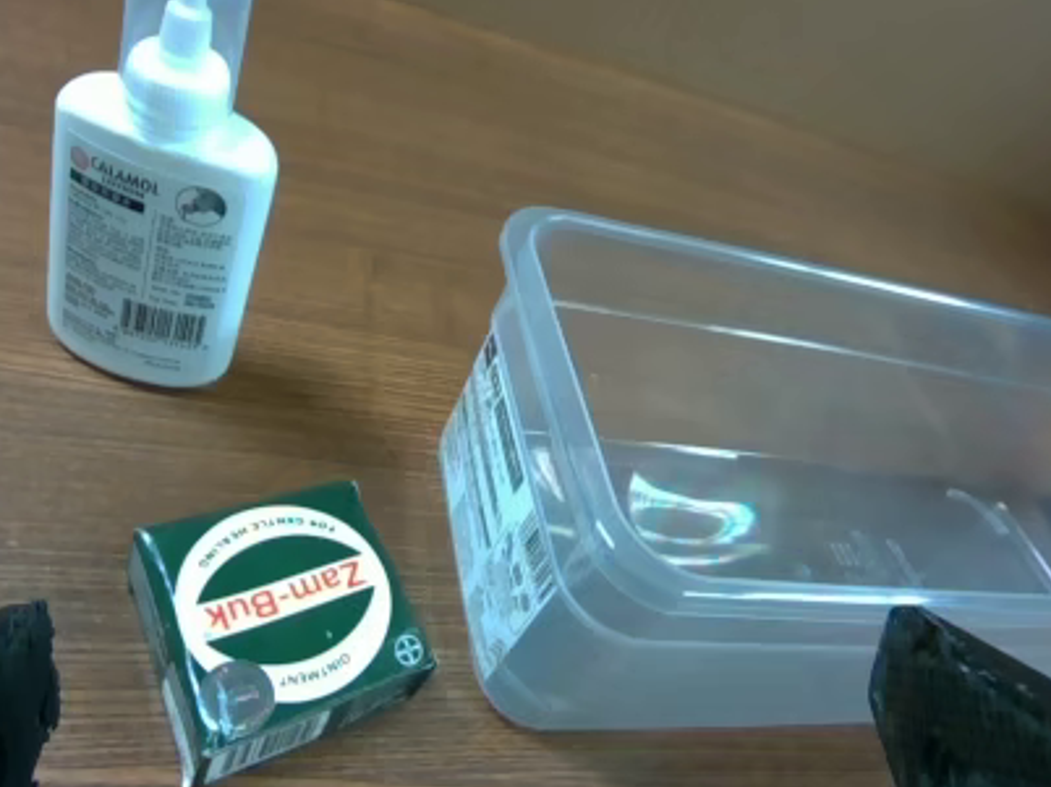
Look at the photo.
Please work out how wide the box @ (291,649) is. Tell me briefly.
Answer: Approximately 6.4cm.
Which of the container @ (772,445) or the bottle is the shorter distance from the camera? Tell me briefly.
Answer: The bottle, I think.
